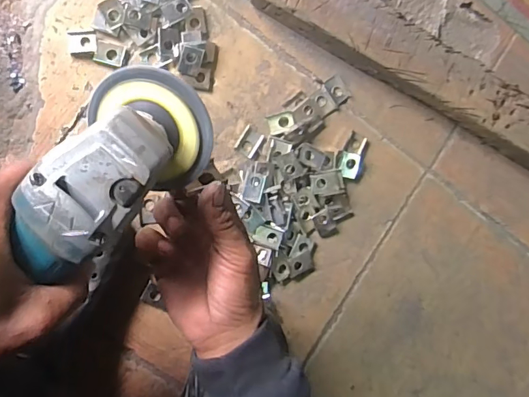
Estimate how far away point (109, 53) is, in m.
0.514
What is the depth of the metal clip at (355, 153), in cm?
57.4
